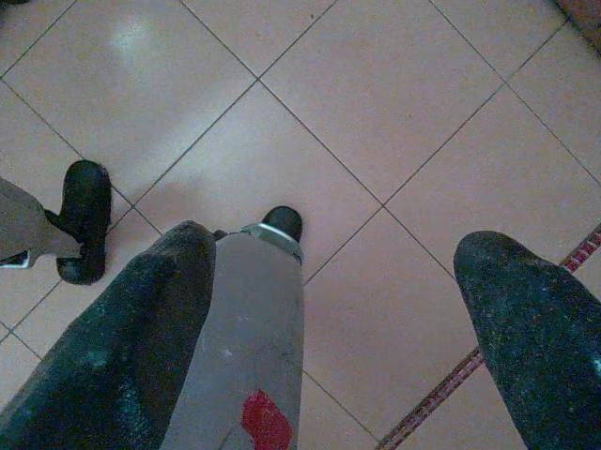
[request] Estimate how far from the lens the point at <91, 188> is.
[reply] 588 mm.
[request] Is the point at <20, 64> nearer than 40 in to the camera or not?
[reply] Yes.
